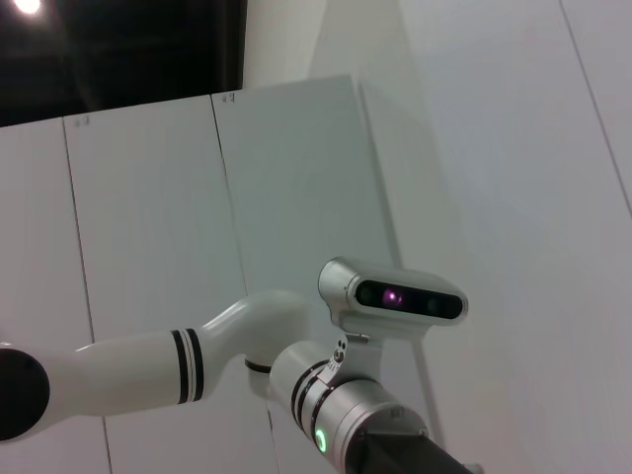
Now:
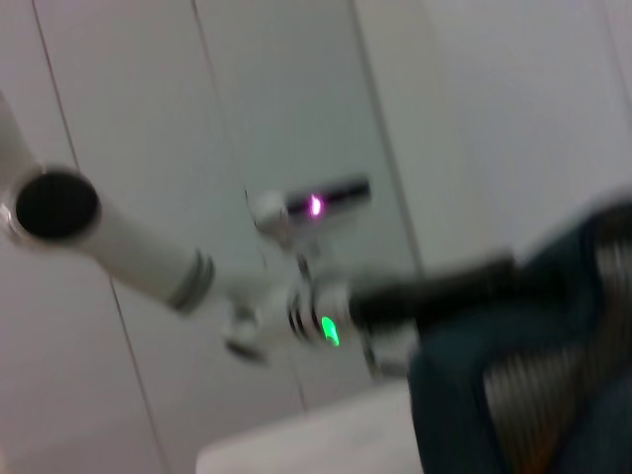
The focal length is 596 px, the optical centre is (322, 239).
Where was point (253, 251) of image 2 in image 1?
[259, 405]
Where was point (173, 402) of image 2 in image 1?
out of view
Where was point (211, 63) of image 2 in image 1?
[233, 210]
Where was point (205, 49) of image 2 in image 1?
[228, 197]
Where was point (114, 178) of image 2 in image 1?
[122, 320]
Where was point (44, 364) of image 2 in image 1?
out of view
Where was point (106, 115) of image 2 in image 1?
[123, 256]
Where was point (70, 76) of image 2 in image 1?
[93, 218]
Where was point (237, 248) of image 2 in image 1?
[242, 401]
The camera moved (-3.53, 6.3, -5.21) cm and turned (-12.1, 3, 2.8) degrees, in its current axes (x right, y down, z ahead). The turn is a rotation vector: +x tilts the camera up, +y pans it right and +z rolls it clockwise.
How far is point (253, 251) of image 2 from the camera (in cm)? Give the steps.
In image 1: (259, 405)
Lens distortion: small
With the camera's turn undone = (259, 405) rotated by (12.1, -3, -2.8) degrees = (235, 279)
Parallax in y = 279 - 251 = 28 px
Pixels from centre = 279 - 239 = 40 px
Depth = (focal length × move down - pixels from centre × move ahead) / parallax = (596 × 6.3 - 40 × (-5.21)) / 28 = (3754.8 - (-208.4)) / 28 = 3963.2 / 28 = 141.5 cm
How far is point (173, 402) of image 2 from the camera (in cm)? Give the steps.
In image 1: out of view, so can't triangulate
Depth by eye ≈ 141.9 cm
